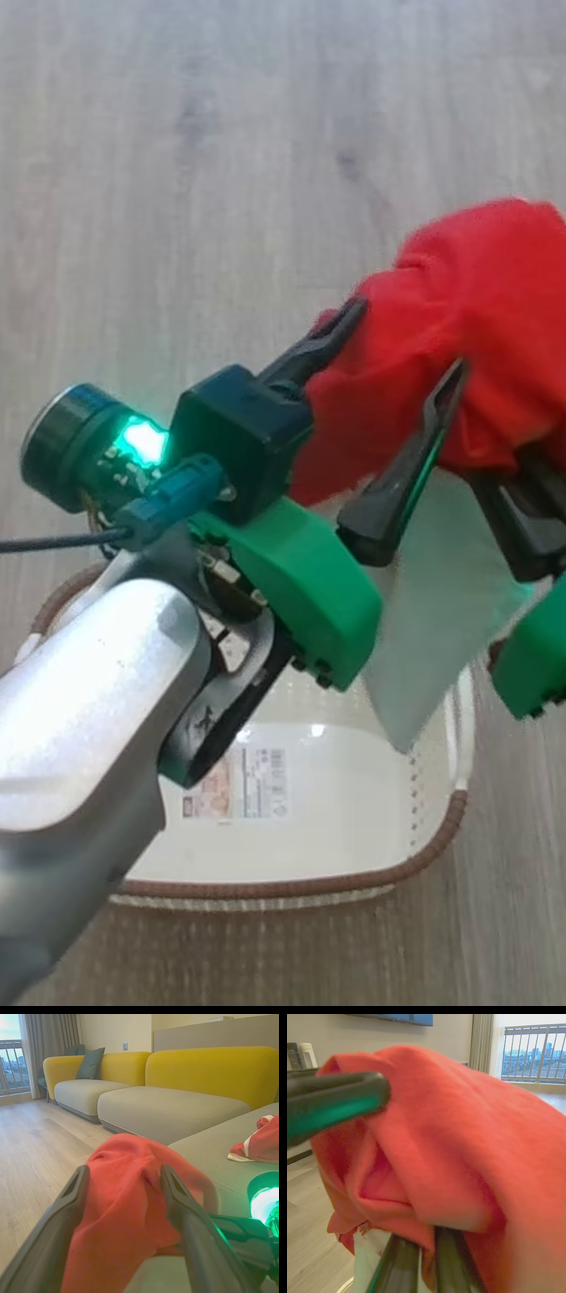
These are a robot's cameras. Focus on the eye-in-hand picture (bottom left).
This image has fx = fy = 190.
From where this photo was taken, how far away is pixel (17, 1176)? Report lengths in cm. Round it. 116 cm
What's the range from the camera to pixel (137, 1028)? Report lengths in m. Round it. 2.35 m
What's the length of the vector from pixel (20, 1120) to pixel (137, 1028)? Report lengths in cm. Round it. 186 cm
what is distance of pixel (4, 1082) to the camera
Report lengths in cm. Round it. 315 cm
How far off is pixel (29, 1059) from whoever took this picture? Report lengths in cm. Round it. 308 cm
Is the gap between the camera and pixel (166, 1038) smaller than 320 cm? yes
